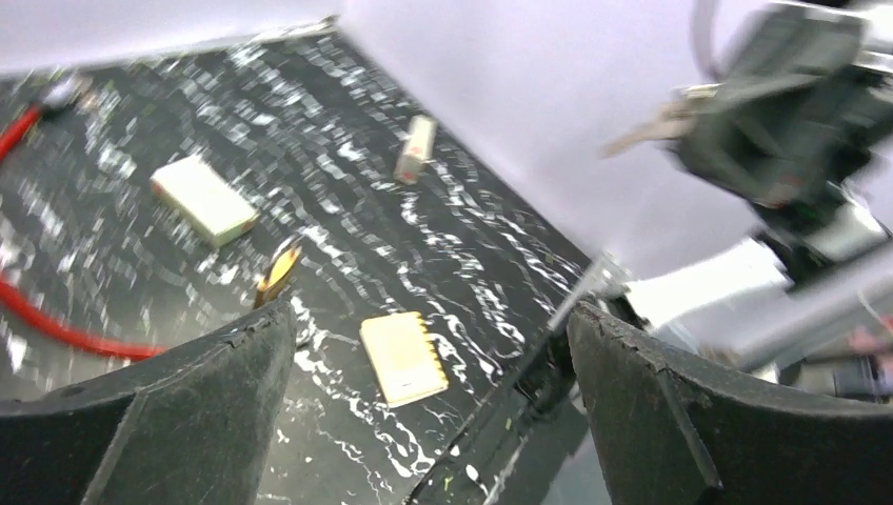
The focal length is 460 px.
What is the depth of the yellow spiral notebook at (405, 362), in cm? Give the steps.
Physical size ≈ 10.9 cm
Edge pixels: (388, 316), (420, 399)
Size in the image = √((420 - 388)² + (399 - 316)²) = 89 px
Distance from the camera = focal length · physical size / size in the image = 460 · 10.9 / 89 = 56.3 cm
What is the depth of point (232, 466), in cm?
10.3
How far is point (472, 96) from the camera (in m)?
0.871
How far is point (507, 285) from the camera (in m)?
0.710
